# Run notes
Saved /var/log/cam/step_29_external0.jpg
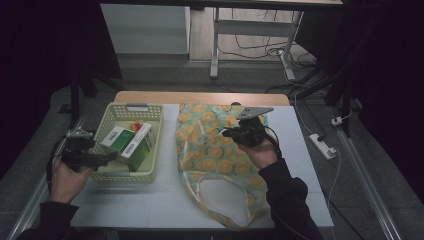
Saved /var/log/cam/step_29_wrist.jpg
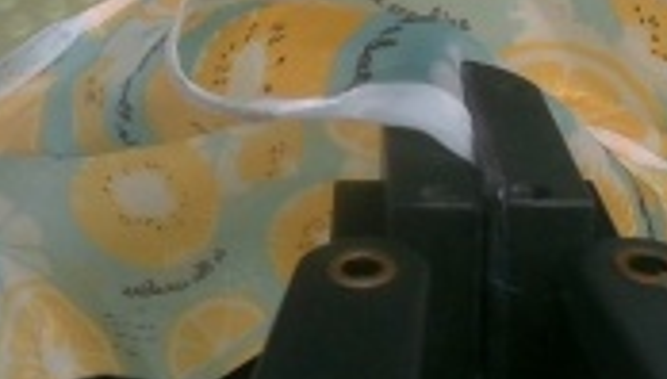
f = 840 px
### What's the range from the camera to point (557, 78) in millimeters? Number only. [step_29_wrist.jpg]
293

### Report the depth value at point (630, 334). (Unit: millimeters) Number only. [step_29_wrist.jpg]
64

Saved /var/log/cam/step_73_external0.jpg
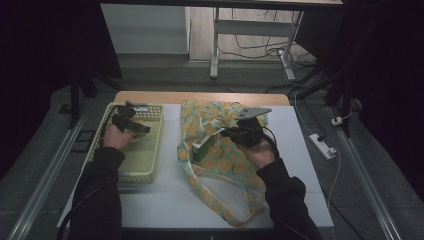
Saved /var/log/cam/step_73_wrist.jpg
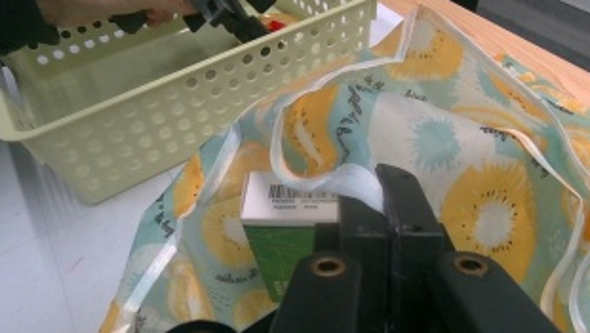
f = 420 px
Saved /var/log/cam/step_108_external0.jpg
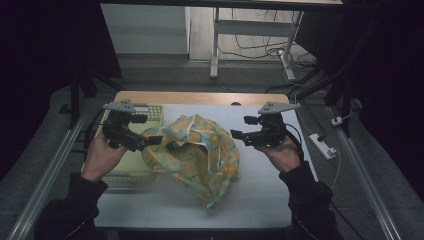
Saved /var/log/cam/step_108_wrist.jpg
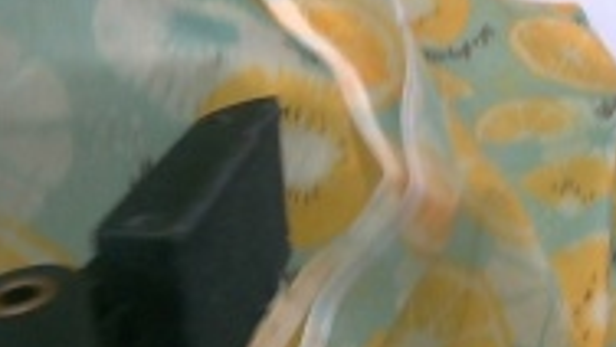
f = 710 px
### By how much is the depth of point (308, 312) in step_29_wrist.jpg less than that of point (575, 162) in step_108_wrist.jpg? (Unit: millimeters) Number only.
148

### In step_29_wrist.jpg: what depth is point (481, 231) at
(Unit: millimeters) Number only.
82

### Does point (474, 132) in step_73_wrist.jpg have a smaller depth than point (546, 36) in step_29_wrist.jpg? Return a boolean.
true

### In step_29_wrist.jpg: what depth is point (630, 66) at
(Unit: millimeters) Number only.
280

